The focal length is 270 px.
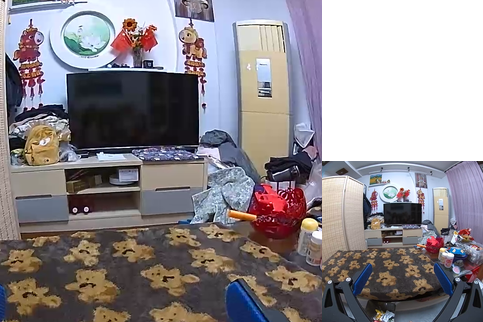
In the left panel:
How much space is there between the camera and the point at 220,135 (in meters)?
2.301

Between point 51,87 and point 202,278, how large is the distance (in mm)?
2033

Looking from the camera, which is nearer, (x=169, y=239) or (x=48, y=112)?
(x=169, y=239)

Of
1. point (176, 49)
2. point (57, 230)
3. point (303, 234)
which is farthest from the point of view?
point (176, 49)

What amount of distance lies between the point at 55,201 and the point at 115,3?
1.785 m

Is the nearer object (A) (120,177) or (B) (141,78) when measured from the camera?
(A) (120,177)

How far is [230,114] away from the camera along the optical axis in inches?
97.78

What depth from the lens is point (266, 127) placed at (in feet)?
7.026

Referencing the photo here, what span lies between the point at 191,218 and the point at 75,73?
141.9 centimetres

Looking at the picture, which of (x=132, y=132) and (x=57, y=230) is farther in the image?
(x=132, y=132)

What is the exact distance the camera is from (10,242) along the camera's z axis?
2.267ft

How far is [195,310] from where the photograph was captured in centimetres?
44.9

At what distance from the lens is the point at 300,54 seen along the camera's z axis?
6.910 feet

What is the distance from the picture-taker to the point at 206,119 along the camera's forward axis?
8.096 feet

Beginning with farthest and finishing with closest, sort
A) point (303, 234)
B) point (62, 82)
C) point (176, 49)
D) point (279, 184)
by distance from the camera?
point (176, 49) > point (62, 82) > point (279, 184) > point (303, 234)

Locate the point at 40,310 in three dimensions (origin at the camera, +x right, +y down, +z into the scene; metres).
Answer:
(-0.222, 0.277, 0.414)

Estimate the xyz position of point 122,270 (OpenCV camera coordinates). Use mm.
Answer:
(-86, 254, 589)

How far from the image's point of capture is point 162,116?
2219 mm

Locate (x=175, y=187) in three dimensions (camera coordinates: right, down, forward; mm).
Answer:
(100, 181, 1910)

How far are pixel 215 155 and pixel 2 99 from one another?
63.58 inches

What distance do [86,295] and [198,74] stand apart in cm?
226.5

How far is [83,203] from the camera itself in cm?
185.8

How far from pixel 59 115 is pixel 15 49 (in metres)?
0.764
